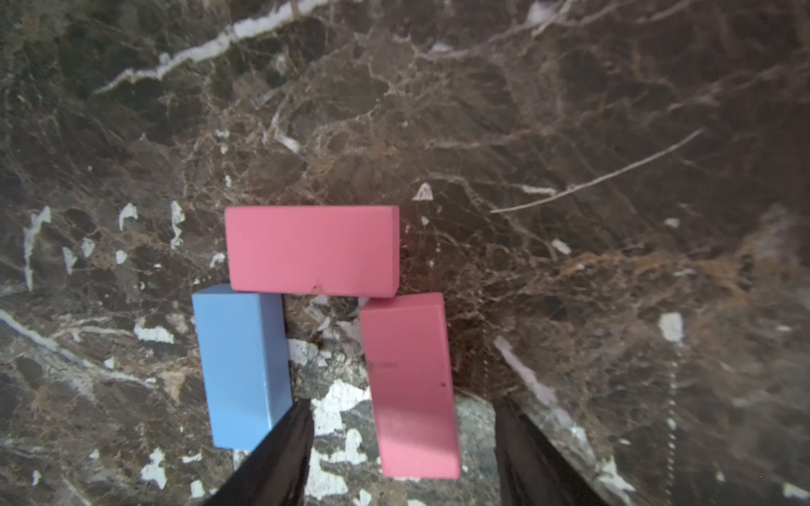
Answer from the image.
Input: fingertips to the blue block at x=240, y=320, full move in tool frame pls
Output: left 60 millimeters; up 21 millimeters; forward 20 millimeters
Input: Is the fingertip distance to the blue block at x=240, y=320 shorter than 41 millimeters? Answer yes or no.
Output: no
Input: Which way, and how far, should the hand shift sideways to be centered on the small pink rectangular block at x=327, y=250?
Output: left 26 millimeters
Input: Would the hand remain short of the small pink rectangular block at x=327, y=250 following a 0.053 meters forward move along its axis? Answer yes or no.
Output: no
